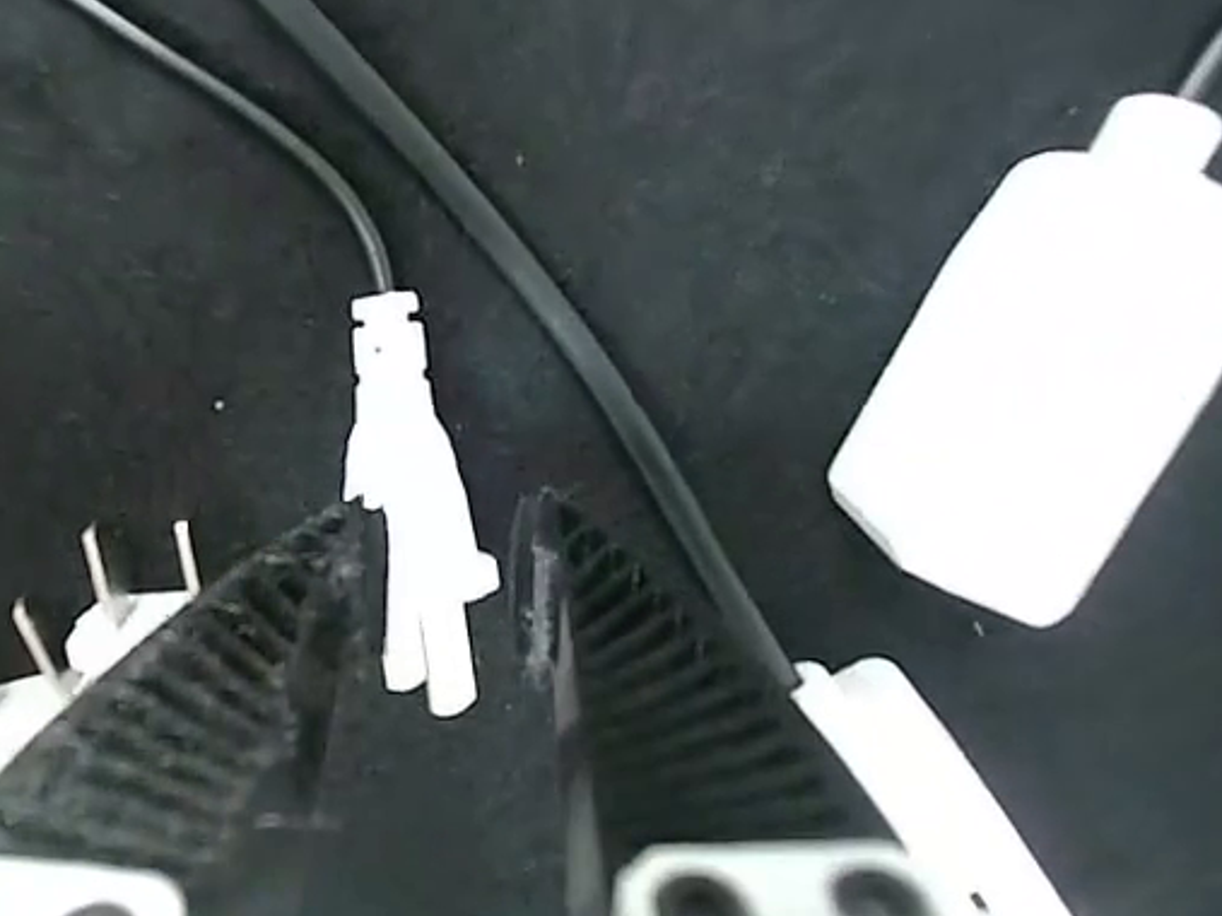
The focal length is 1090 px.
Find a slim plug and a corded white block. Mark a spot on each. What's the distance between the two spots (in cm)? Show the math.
Slim plug: pixel (410, 464), depth ≈ 12.6 cm
Corded white block: pixel (1044, 408), depth ≈ 11.7 cm
Offset in the image plane ≈ 6.8 cm
Depth offset = 12.6 - 11.7 = 0.9 cm
Distance = sqrt(offset in the image plane^2 + depth offset^2) = sqrt(6.8^2 + 0.9^2) = 6.9 cm
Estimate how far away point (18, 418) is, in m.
0.149
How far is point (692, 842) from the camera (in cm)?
8.2
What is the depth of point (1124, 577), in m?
0.148
